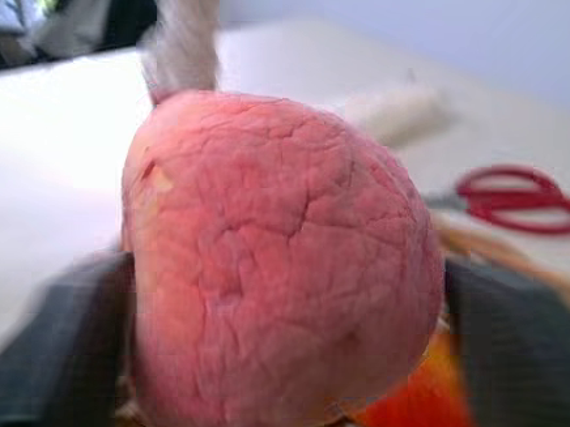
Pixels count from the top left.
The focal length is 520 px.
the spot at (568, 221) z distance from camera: 39.0 centimetres
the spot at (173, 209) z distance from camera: 8.2 centimetres
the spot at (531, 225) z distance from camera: 38.0 centimetres
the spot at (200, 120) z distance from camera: 9.3 centimetres
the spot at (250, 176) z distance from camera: 8.2 centimetres
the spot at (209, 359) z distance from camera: 7.4 centimetres
